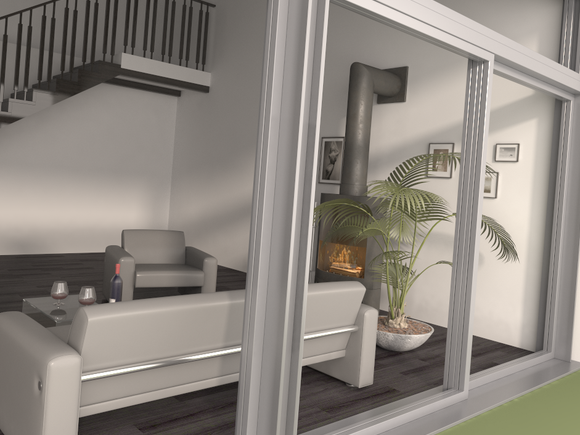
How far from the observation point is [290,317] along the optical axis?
7.94 feet

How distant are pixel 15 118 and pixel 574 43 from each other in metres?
6.31

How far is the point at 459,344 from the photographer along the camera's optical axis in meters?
3.52

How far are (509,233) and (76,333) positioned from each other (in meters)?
3.94

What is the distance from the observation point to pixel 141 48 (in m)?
9.97

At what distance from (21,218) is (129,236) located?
3.24m

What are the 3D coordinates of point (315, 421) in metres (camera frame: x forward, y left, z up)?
(3.08, -0.14, -1.13)

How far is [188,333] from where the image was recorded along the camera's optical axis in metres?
2.69

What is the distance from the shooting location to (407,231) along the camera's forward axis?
5.55 m

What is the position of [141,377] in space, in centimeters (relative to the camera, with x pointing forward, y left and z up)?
(262, 70, -75)

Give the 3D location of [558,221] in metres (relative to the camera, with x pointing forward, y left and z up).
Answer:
(4.51, -2.23, -0.03)

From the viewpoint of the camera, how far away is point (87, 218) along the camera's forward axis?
861 centimetres

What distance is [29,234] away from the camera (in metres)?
8.07

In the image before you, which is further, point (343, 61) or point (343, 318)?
point (343, 61)

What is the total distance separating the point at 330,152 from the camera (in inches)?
262

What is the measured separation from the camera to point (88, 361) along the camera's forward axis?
2394 mm

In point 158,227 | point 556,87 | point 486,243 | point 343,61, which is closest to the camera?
point 556,87

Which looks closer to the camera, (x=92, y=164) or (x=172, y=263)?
(x=172, y=263)

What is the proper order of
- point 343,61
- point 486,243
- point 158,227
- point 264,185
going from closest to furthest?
point 264,185, point 486,243, point 343,61, point 158,227

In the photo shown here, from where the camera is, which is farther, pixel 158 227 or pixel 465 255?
pixel 158 227

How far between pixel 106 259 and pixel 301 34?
3945 millimetres

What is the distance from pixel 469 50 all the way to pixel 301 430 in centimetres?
237

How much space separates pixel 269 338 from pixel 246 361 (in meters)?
0.15
